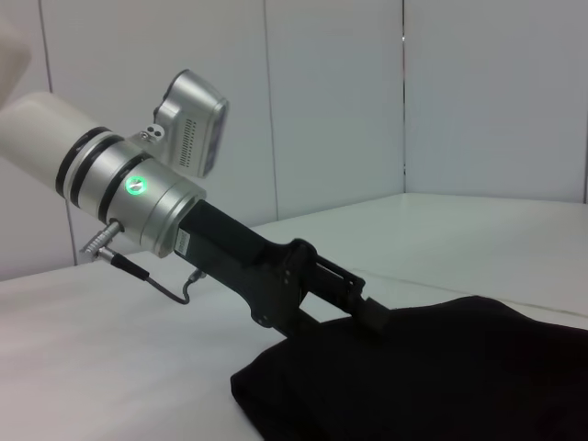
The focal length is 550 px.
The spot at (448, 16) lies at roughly 1190 mm from the camera.
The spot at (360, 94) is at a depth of 1206 mm.
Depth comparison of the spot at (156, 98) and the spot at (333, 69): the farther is the spot at (333, 69).
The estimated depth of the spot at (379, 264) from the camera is 721 mm.
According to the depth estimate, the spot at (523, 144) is 1127 mm from the camera.
